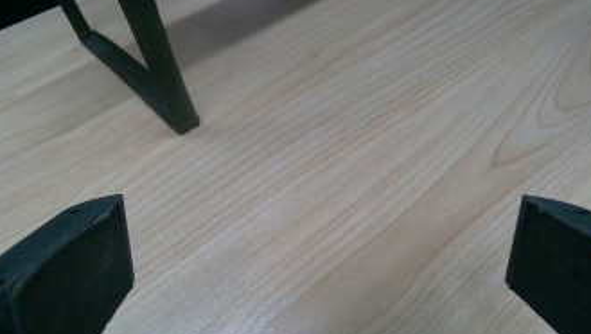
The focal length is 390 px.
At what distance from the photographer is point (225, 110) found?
0.266 m

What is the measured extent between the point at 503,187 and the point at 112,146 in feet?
0.767

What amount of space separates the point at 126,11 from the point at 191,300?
152mm

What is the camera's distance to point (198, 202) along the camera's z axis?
0.680 ft

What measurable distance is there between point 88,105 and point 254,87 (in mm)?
137

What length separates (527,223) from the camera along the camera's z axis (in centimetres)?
8.7

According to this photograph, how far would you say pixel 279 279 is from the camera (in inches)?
6.49

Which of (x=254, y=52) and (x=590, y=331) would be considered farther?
(x=254, y=52)

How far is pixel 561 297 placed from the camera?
0.079 metres

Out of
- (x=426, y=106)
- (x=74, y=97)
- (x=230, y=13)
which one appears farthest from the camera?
(x=230, y=13)

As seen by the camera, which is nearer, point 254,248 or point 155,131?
point 254,248

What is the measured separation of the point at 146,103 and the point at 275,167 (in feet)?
0.436

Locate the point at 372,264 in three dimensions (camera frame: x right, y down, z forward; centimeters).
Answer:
(3.2, 4.1, 16.3)

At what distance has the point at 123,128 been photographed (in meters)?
0.273

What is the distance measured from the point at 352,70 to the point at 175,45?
182 millimetres

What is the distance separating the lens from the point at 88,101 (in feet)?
1.020

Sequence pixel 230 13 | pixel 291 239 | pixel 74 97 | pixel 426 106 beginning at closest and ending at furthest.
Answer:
pixel 291 239, pixel 426 106, pixel 74 97, pixel 230 13

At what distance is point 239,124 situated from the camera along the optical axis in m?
0.251

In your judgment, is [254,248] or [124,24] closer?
[254,248]

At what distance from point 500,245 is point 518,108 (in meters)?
0.093

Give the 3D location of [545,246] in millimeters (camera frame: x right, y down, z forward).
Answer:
(52, 17, 82)

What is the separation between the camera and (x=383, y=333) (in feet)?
0.465

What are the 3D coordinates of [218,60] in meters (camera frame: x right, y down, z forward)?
(-0.064, -0.088, 0.324)
